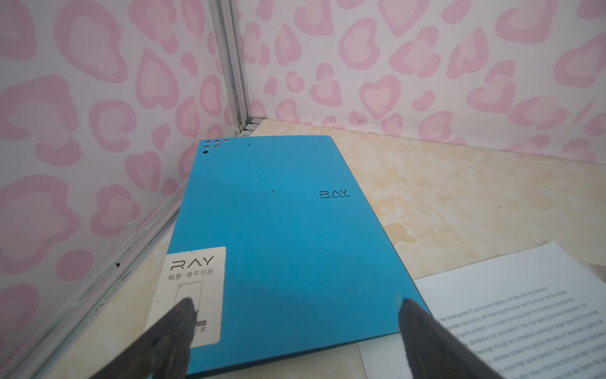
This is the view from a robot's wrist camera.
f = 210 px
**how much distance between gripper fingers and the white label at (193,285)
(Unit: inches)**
~5.3 inches

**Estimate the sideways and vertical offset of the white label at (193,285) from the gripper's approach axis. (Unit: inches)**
3.5 inches left; 2.7 inches down

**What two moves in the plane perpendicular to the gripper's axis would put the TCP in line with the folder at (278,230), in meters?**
0.016 meters left; 0.057 meters down

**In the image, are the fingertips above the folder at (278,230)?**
no

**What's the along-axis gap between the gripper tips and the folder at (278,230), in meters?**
~0.133 meters

